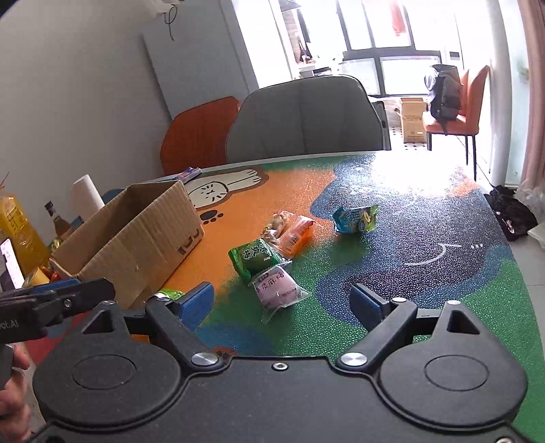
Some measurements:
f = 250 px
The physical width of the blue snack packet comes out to 30 mm.
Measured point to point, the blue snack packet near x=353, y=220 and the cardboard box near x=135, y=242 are 268 mm apart.
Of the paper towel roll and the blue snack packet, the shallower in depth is the blue snack packet.
